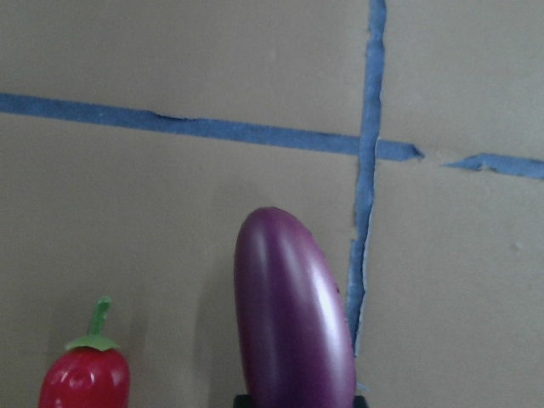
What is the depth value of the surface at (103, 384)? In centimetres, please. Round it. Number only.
15
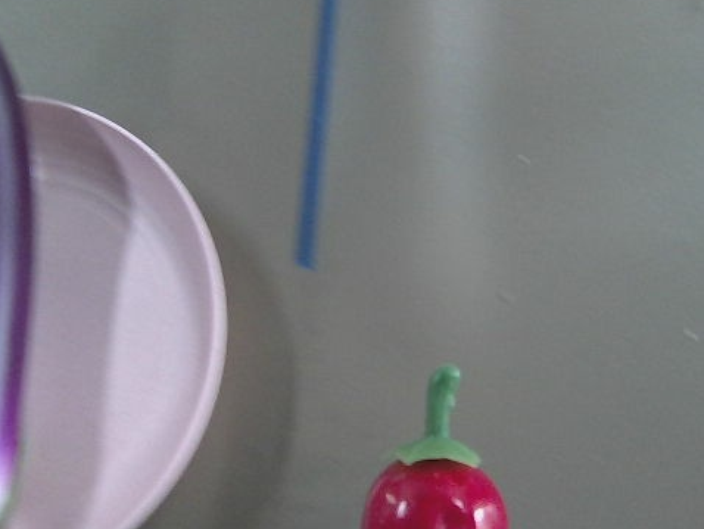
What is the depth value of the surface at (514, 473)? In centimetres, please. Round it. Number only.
30
